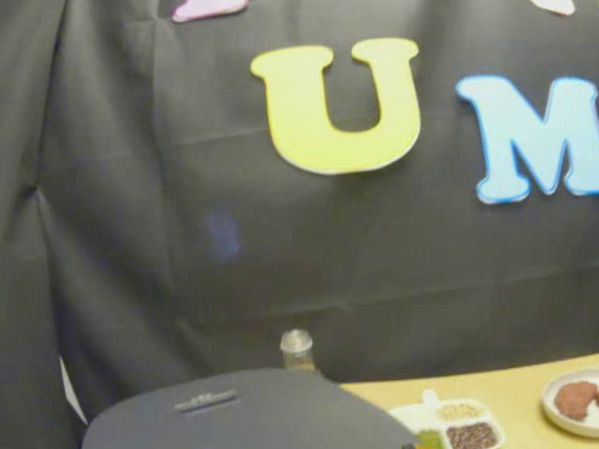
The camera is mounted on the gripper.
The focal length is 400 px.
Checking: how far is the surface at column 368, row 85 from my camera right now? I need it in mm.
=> That's 786 mm.
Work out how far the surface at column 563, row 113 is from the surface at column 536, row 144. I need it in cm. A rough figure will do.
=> Roughly 13 cm.
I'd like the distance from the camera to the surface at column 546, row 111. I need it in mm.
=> Close to 738 mm.
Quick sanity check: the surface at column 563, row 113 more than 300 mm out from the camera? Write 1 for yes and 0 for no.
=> 1
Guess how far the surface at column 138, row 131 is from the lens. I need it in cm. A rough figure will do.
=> Maybe 82 cm.
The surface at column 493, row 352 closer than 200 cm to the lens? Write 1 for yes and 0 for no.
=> 1
